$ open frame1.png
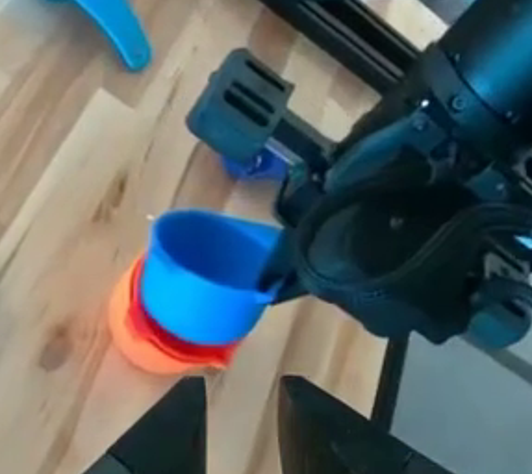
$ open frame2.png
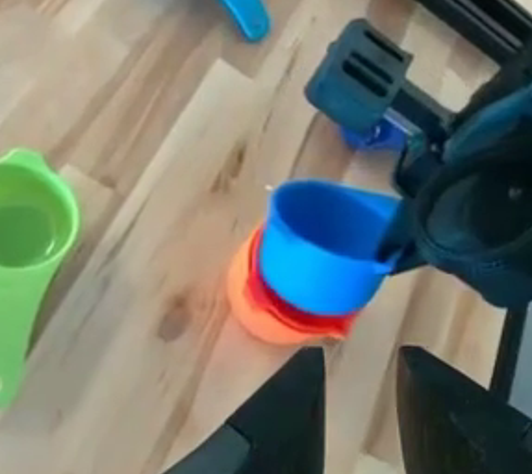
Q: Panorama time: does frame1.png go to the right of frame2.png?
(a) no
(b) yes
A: b
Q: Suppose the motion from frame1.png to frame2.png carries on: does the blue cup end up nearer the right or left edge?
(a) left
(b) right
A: b
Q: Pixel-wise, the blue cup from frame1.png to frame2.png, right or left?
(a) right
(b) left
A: a
